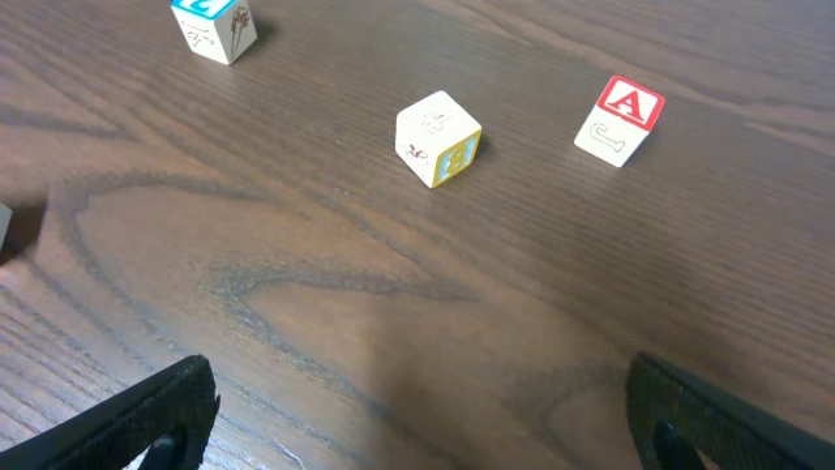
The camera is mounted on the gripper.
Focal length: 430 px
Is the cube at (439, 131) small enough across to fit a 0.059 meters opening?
Yes
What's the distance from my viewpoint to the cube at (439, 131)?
0.202 meters
